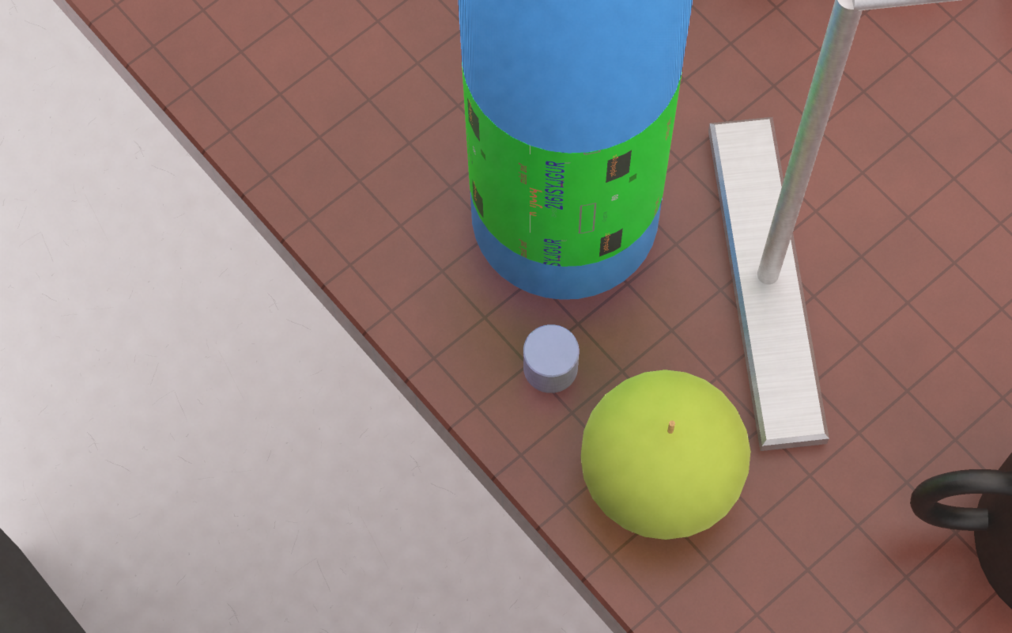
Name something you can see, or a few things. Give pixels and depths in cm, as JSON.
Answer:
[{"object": "cylinder", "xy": [550, 358], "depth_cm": 88.1}]

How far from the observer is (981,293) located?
915 mm

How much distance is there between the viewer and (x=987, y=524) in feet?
2.783

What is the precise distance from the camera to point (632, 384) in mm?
842

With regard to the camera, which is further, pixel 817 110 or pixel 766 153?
pixel 766 153

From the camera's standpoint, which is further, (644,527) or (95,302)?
(95,302)

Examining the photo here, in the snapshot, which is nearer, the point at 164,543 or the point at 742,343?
the point at 742,343

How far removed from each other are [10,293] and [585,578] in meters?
1.042

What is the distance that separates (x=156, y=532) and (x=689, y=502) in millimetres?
963

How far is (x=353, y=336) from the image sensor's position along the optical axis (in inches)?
36.78

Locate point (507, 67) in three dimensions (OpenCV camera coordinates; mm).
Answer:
(0, -91, 724)

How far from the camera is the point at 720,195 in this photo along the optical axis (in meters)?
0.926

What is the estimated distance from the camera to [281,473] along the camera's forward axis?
1722 mm

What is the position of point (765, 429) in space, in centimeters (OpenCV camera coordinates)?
(11.5, 5.0, 88.0)

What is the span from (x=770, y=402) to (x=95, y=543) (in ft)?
3.132

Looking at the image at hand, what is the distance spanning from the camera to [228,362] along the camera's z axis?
1.759 meters

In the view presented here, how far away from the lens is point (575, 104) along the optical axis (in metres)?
0.733

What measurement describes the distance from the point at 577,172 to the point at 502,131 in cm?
3.5
